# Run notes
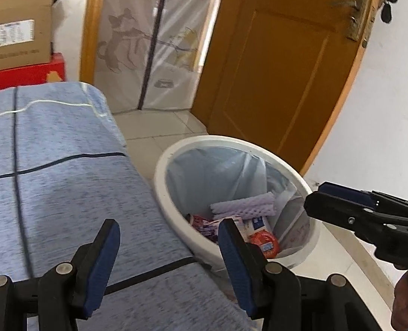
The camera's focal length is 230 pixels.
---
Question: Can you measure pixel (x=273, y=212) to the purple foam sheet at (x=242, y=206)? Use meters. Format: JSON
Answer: {"estimate_m": 0.053}

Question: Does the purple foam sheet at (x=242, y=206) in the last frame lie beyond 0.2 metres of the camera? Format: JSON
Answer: {"estimate": true}

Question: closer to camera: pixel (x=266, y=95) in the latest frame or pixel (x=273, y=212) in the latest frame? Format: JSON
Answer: {"estimate": "pixel (x=273, y=212) in the latest frame"}

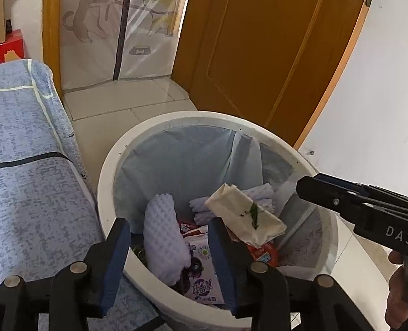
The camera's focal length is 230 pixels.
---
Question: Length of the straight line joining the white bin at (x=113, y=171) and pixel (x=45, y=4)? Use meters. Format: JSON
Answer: {"estimate_m": 0.807}

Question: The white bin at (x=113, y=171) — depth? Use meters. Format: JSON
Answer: {"estimate_m": 0.184}

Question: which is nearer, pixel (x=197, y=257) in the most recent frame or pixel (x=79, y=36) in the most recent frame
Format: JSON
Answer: {"estimate": "pixel (x=197, y=257) in the most recent frame"}

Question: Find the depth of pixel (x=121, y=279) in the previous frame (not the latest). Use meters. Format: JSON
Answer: {"estimate_m": 0.159}

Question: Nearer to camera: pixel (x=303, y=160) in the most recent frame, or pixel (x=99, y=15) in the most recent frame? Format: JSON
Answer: {"estimate": "pixel (x=303, y=160) in the most recent frame"}

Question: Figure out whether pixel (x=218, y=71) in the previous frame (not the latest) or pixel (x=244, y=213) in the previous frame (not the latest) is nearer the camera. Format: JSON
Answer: {"estimate": "pixel (x=244, y=213) in the previous frame (not the latest)"}

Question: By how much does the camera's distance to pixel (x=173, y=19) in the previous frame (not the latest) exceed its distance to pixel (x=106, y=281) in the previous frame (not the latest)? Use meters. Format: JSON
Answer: {"estimate_m": 1.077}

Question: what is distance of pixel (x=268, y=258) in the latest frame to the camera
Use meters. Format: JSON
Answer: {"estimate_m": 0.250}

